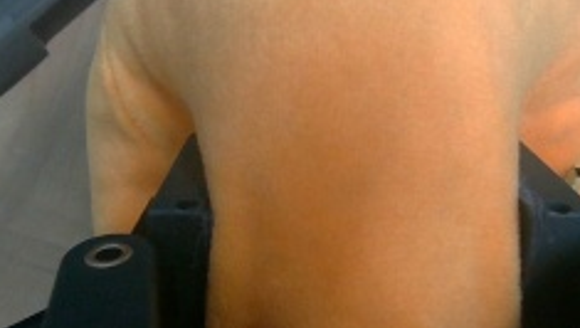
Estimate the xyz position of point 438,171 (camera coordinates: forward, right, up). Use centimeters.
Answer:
(6.9, 1.9, -0.1)

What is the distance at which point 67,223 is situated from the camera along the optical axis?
0.23 m

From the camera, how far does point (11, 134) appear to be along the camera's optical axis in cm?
24.0

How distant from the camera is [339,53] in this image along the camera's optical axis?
0.228ft

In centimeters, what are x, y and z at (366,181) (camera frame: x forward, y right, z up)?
(7.0, 1.0, -0.2)

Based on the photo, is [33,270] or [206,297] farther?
[33,270]

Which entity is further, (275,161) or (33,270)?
(33,270)

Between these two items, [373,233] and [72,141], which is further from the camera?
[72,141]

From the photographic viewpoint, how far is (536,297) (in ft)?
0.25

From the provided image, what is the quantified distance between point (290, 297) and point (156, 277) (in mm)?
18

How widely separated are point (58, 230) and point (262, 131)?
18.0 cm

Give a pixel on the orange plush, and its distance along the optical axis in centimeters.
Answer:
(356, 99), 6.9 centimeters

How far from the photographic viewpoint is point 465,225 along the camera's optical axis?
6.9cm

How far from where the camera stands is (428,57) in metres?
0.07

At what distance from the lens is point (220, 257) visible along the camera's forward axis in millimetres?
76

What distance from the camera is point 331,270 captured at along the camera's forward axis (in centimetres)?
7.0

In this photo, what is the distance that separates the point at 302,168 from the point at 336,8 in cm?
2.2

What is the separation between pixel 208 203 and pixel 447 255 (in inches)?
1.36
